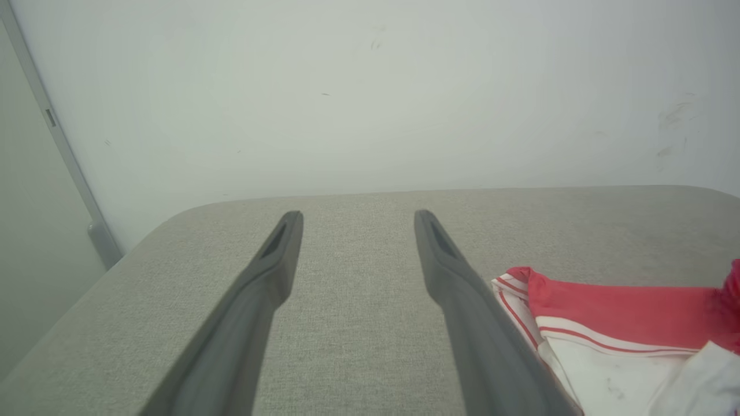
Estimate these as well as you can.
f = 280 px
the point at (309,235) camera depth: 40 cm
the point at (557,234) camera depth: 38 cm
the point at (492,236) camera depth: 38 cm
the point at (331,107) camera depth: 62 cm
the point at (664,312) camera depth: 25 cm
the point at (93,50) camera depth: 55 cm
